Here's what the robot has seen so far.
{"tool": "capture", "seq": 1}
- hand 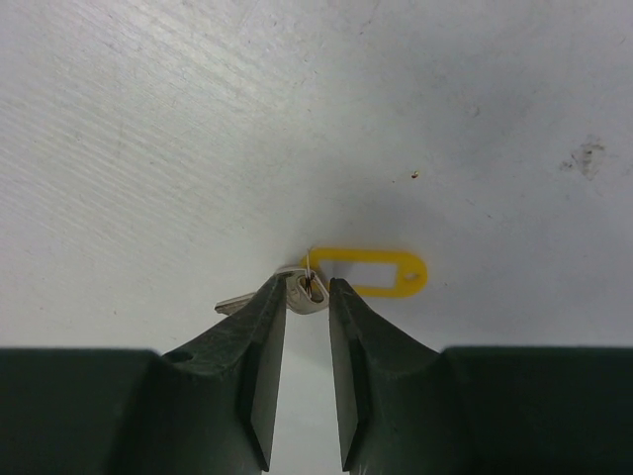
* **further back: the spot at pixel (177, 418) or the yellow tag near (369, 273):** yellow tag near (369, 273)
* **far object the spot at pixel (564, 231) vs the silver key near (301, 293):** silver key near (301, 293)
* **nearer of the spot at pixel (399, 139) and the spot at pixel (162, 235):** spot at pixel (399, 139)
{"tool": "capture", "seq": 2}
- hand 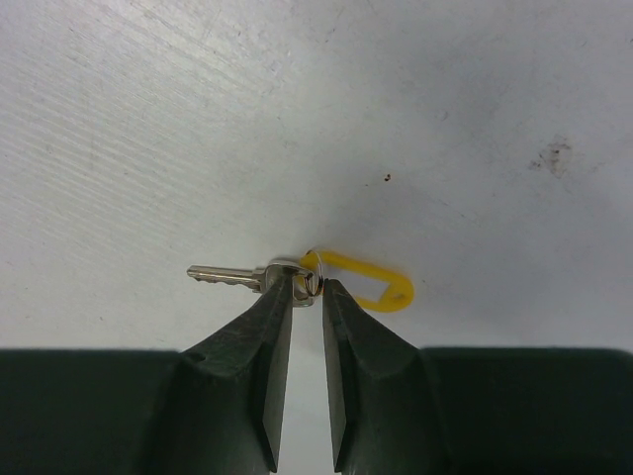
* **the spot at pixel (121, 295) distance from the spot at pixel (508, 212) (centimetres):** 16.2
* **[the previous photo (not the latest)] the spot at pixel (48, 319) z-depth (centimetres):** 19.1
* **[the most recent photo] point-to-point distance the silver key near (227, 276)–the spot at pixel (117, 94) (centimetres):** 7.8
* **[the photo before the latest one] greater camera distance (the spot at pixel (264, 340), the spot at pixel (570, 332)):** spot at pixel (570, 332)
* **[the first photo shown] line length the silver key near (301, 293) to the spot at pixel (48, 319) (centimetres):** 13.2
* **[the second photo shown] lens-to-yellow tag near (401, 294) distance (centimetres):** 15.9
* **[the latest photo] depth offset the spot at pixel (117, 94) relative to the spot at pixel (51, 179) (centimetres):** -2.1
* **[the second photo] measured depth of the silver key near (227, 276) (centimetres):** 16.1
